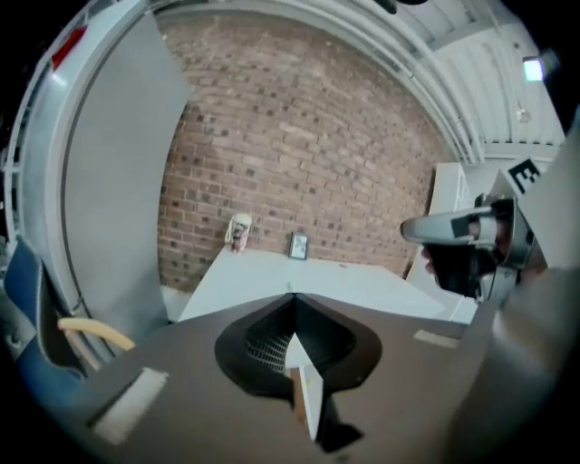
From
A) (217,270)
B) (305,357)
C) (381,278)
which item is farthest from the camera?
(381,278)

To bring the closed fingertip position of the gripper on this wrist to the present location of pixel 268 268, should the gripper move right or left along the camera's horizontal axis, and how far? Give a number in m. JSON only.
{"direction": "left", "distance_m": 0.114}

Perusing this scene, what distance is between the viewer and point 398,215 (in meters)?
0.997

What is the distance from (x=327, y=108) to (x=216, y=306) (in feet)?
3.528

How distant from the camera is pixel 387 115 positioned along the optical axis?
0.745 m

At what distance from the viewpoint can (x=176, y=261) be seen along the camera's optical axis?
0.654 metres

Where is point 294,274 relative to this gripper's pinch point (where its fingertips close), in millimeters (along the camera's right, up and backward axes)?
(-1, -147, -491)

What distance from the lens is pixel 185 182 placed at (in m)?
0.581

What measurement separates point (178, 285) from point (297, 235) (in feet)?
2.697

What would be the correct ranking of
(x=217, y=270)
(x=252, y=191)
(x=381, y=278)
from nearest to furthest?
(x=217, y=270) < (x=252, y=191) < (x=381, y=278)

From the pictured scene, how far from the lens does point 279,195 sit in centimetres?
72.2

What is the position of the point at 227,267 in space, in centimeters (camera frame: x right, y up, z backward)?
(-25.8, -15.0, -50.1)

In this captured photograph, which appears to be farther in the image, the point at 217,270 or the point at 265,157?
the point at 265,157

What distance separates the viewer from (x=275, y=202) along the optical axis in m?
0.727

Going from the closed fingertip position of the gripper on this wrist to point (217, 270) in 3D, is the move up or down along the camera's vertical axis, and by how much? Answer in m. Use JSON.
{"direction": "down", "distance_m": 0.098}

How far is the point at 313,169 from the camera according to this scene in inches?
28.81

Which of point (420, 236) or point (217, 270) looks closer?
point (420, 236)

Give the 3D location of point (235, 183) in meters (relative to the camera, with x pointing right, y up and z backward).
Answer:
(-0.293, 0.237, -0.651)

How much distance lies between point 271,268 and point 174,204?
0.615 meters

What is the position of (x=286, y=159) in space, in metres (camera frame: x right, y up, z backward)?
(-0.031, 0.377, -0.682)

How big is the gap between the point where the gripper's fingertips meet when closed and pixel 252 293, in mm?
358

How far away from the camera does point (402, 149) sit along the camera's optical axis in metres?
0.853

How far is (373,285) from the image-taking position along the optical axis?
658 mm

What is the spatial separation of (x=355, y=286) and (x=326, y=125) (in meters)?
0.901

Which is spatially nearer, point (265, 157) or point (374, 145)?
point (265, 157)

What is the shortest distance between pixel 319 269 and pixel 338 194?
1.524ft

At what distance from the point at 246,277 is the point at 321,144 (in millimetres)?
779
